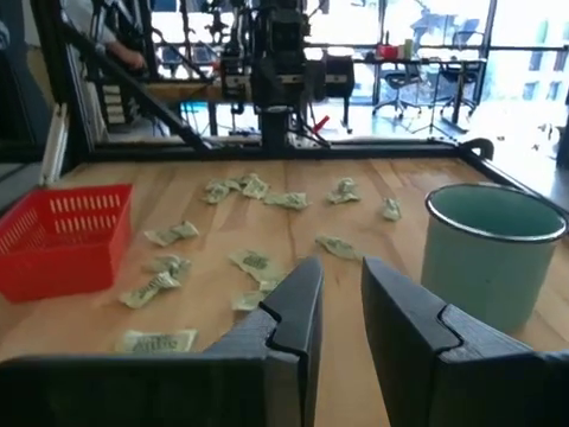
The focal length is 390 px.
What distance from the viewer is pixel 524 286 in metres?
0.282

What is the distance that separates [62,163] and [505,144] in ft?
13.467

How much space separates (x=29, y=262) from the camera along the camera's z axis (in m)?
0.345

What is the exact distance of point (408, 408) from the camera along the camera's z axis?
0.239 ft

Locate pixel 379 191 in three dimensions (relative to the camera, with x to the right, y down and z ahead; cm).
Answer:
(14.8, -3.4, 59.0)

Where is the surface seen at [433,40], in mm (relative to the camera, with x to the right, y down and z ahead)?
(1493, -1728, 3744)

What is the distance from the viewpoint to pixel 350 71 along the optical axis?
550 mm

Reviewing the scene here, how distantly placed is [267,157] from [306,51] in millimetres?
246

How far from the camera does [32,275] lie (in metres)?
0.353

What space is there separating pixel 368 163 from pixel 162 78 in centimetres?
134.9

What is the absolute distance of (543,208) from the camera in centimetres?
31.5

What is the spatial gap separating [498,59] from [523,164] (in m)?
1.141

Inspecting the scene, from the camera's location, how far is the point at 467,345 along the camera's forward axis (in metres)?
0.059

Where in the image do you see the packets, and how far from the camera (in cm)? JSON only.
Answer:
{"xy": [251, 263], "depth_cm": 41.1}

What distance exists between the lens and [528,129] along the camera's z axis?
3635 millimetres

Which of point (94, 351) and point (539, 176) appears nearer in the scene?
point (94, 351)

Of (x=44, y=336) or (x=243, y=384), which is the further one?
(x=44, y=336)
